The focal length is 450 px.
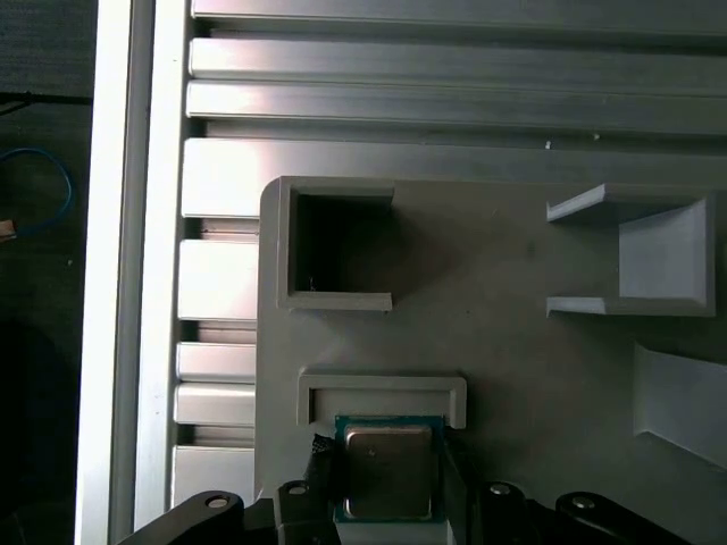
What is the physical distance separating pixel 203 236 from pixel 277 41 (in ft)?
0.271

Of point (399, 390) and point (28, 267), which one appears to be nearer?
point (399, 390)

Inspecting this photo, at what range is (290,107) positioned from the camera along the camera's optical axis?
0.577ft

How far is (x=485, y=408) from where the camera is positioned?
16.6 cm

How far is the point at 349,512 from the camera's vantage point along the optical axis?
0.148 meters

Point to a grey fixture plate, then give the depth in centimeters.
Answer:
(510, 341), 16.7 centimeters

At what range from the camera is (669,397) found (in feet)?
0.495

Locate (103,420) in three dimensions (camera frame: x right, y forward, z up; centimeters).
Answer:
(-10.0, 17.2, -5.5)

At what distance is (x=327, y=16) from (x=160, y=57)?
6.8 cm

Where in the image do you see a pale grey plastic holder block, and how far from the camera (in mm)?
(381,392), 157 mm

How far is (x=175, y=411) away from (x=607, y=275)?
173 millimetres

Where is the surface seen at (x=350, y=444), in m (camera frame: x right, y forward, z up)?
(-0.004, 0.147, -0.055)

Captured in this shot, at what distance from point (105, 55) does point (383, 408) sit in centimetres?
17.3

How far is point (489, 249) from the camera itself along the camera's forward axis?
168 millimetres

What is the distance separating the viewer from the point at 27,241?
1036 mm

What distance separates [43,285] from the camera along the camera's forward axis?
1030 mm

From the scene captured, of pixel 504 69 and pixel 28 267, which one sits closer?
pixel 504 69

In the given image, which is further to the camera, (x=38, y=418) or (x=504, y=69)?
(x=38, y=418)

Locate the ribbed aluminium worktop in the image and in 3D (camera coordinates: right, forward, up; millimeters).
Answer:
[454,102], at (36, 176, 69)

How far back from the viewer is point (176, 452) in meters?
0.172
